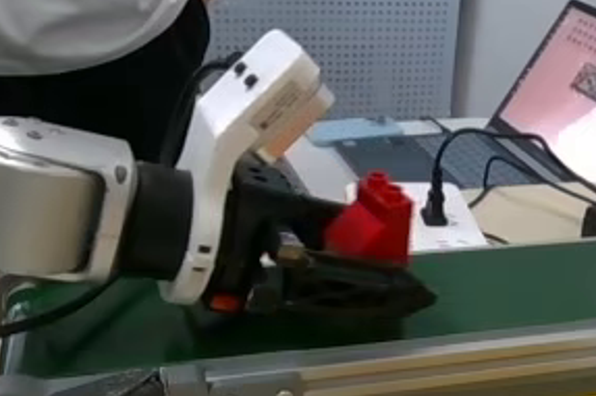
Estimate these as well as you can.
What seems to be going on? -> A robot gripper handling a red toy block
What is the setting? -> It's an indoor workspace with a green surface edged in metal, and a laptop behind it.
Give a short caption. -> Robot arm gripping a red block
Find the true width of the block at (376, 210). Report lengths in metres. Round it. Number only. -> 0.03
